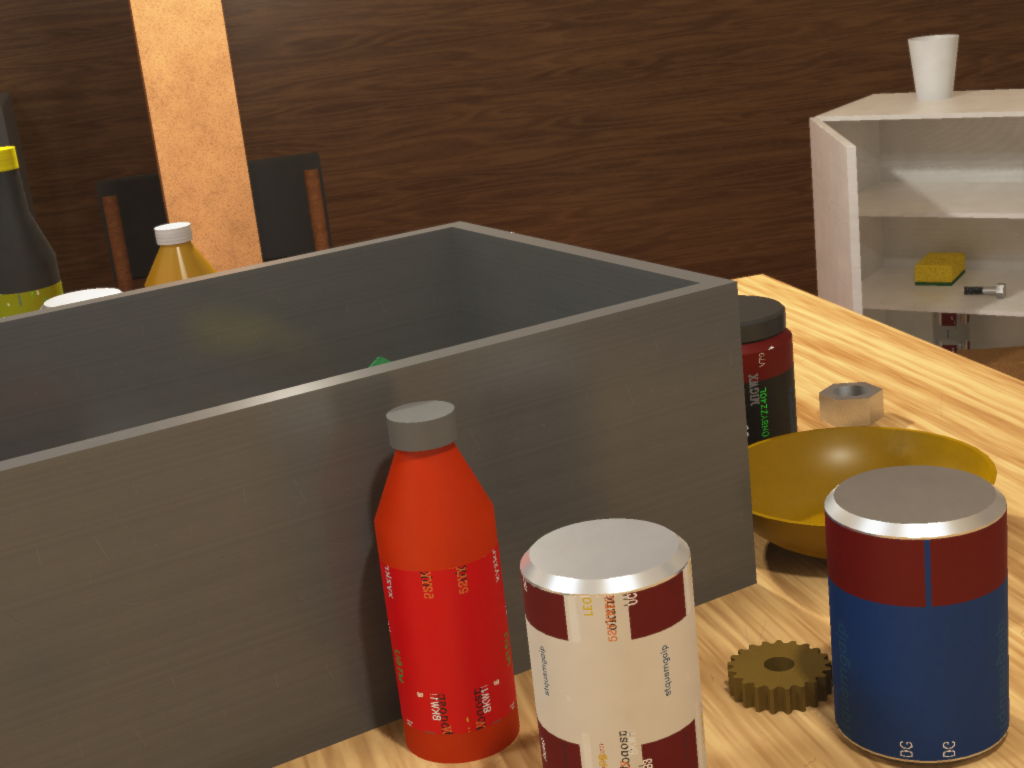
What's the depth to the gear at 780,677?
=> The z-distance from the camera to the gear at 780,677 is 67.6cm.
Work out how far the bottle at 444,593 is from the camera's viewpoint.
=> From where the picture was taken, the bottle at 444,593 is about 63.5cm away.
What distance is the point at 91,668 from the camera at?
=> In camera coordinates, the point at 91,668 has a depth of 61.9cm.
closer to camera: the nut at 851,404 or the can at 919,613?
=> Of the nut at 851,404 and the can at 919,613, the one in front from the camera's view is the can.
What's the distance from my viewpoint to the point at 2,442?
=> The z-distance from the camera to the point at 2,442 is 86.7cm.
